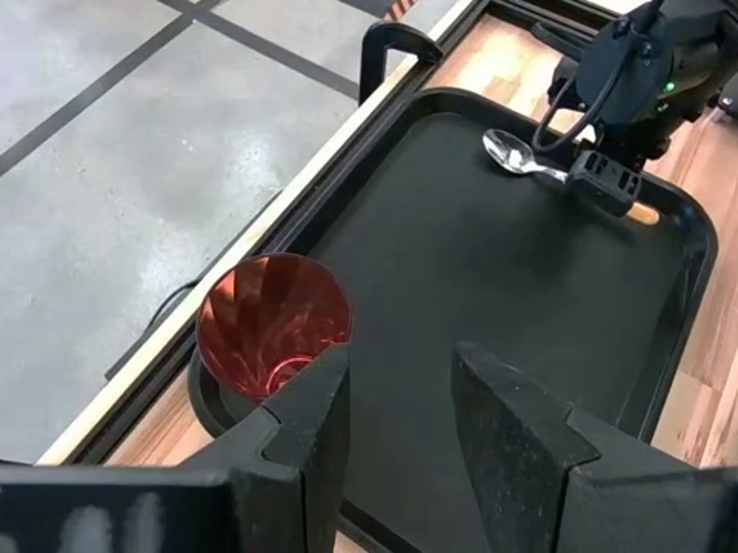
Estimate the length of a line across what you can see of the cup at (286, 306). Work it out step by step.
Actual size ≈ 8.9 cm
Edge pixels: (205, 365), (332, 274)
Apparent size = √((332 - 205)² + (365 - 274)²) = 156 px
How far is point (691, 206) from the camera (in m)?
0.50
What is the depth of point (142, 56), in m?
1.90
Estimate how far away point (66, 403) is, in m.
1.27
